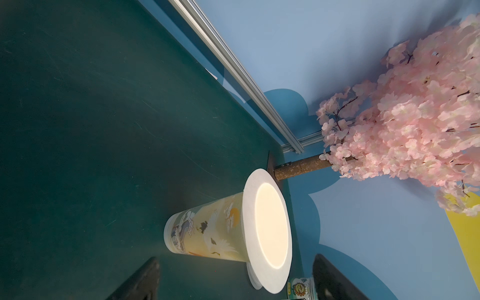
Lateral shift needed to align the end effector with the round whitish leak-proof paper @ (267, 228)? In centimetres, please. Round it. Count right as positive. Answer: +3
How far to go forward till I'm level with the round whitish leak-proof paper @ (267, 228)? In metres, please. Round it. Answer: 0.06
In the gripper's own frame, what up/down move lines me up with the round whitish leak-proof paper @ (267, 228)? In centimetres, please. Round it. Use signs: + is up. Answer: -5
